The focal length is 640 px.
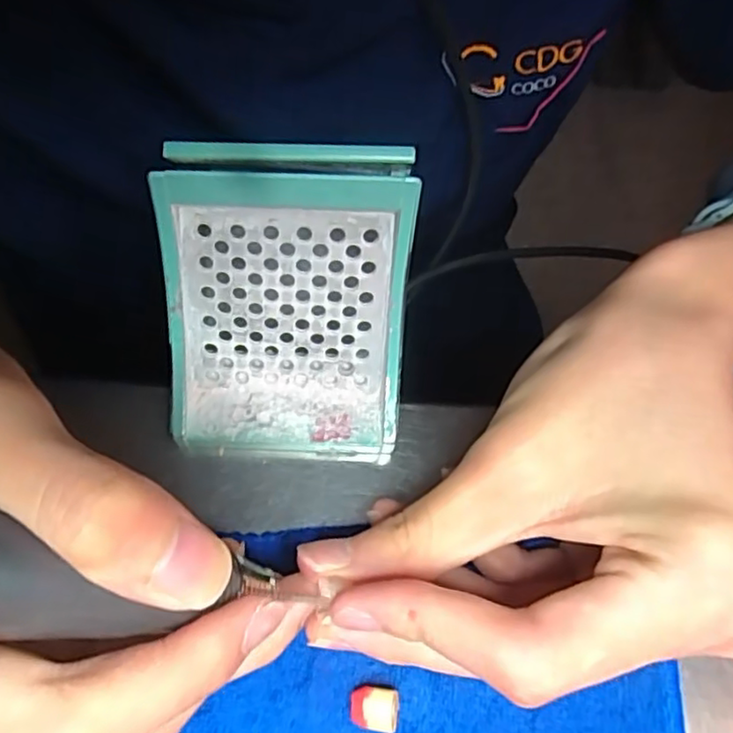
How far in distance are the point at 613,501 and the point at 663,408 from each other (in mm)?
27

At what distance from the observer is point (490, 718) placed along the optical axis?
0.617 feet

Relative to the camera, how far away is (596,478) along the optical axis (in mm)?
159

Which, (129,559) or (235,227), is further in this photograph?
(235,227)

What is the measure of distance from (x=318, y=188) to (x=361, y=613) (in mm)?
109

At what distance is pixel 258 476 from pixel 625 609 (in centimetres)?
11.7

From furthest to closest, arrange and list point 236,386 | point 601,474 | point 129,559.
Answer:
point 236,386, point 601,474, point 129,559

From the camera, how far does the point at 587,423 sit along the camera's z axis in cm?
16.4

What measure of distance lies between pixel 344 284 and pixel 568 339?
6.6 cm

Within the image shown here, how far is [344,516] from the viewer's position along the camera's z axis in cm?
20.8

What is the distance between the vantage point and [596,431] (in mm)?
163

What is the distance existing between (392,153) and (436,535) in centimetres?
10.9

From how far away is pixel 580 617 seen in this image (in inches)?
5.33

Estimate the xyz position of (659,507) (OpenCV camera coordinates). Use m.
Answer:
(0.064, 0.031, 0.147)

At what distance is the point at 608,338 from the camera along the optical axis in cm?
17.4

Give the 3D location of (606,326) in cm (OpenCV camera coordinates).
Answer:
(6.3, -1.1, 17.7)

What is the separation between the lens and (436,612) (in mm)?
143

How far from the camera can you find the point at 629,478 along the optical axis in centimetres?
15.6

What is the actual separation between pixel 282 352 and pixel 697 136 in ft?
4.25

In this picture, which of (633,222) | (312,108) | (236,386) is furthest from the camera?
(633,222)

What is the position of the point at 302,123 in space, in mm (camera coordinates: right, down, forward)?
(-27, -101, 263)

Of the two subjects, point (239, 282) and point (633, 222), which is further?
point (633, 222)
